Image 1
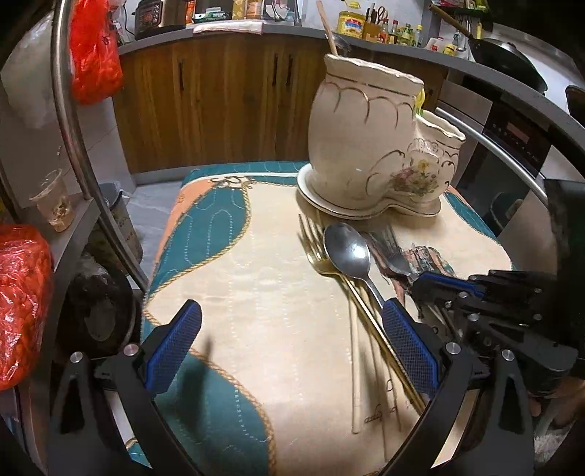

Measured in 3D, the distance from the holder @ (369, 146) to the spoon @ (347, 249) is 84 mm.
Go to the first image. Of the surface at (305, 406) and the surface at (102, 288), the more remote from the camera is the surface at (102, 288).
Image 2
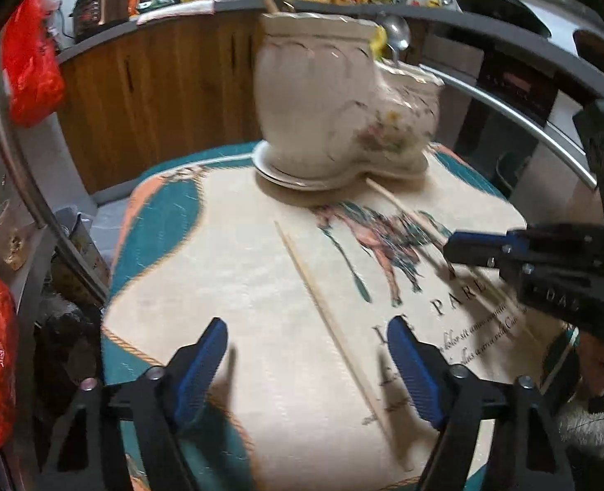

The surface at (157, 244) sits 172 mm from the camera.
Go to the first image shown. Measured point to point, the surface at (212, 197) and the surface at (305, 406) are 206 mm apart.
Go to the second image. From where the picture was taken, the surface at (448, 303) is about 157 mm away.
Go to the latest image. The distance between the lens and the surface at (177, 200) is 205 mm.
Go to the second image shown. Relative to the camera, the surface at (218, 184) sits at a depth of 224 mm.
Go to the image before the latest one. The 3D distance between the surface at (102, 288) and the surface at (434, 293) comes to 703 mm.
